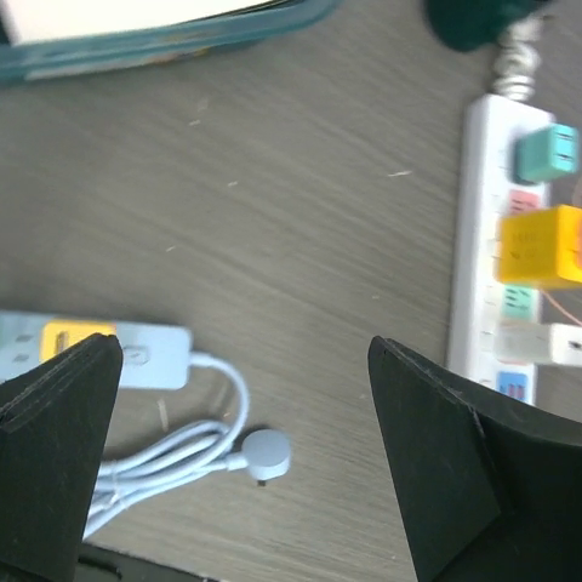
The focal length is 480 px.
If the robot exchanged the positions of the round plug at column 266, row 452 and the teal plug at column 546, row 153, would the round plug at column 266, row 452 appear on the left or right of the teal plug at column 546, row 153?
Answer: Right
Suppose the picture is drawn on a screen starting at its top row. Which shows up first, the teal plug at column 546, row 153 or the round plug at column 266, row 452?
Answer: The teal plug
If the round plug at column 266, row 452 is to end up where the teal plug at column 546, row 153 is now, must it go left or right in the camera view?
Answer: Right
